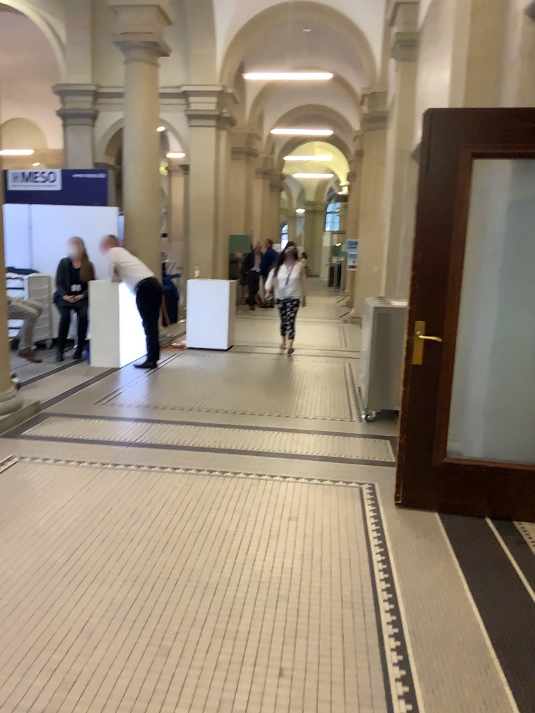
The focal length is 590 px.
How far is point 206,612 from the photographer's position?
236 cm

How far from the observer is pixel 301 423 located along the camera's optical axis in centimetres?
486

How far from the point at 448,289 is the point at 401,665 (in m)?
1.86

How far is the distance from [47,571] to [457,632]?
173 cm

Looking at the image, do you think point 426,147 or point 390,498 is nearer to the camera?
point 426,147

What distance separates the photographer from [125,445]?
14.2 feet

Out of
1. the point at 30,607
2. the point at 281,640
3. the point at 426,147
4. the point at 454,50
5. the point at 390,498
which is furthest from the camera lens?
the point at 454,50

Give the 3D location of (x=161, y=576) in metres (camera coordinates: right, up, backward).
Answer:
(-0.46, -1.00, -2.61)

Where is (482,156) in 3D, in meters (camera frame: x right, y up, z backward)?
(1.10, 0.98, -3.03)

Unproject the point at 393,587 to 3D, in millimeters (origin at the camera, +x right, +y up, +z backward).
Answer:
(547, -1033, -2562)

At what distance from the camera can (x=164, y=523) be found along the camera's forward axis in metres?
3.10

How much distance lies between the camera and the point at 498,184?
141 inches

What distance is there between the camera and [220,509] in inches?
130

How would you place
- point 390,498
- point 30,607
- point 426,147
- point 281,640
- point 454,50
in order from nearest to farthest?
point 281,640 < point 30,607 < point 426,147 < point 390,498 < point 454,50

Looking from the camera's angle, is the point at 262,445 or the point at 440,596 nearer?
the point at 440,596

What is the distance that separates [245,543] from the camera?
2939 millimetres

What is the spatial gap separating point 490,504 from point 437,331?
3.32 ft

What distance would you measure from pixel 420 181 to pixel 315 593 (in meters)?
2.11

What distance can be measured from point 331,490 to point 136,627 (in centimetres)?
168

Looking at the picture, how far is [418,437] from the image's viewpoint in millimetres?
3260

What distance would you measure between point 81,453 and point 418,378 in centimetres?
239

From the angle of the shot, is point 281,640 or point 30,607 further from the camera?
point 30,607

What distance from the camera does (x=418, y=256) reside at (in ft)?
10.3
